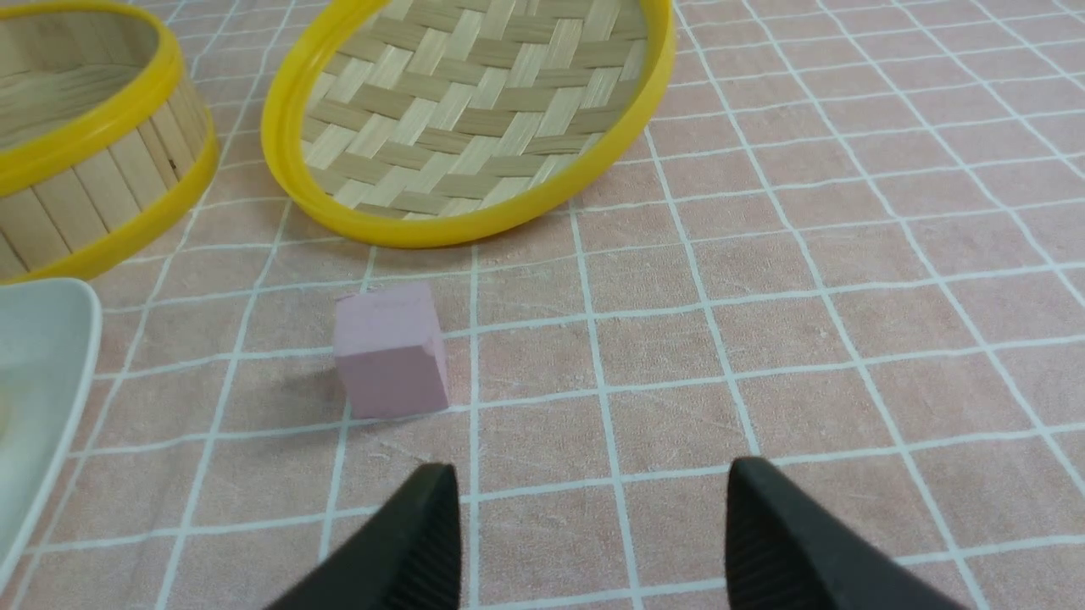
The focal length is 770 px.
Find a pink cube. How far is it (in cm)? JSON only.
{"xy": [389, 352], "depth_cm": 26.8}
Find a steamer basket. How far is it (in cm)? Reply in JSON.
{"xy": [92, 183], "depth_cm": 35.5}
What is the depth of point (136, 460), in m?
0.283
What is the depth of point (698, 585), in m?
0.230
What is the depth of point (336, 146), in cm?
42.2
